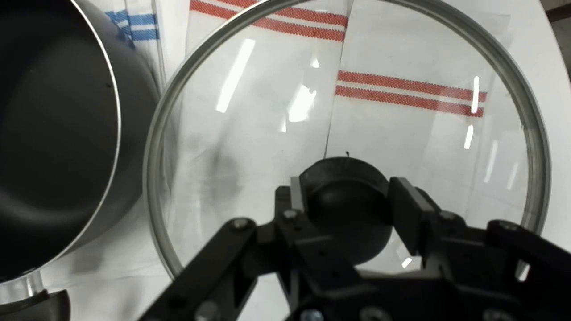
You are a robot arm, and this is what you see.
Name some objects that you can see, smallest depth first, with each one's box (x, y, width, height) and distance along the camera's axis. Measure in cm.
1. white red-striped towel: [328, 0, 198, 226], 31.4 cm
2. white blue-striped towel: [91, 0, 75, 91], 31.6 cm
3. white red-striped towel: [167, 0, 181, 249], 31.9 cm
4. black cooking pot: [0, 0, 158, 321], 32.8 cm

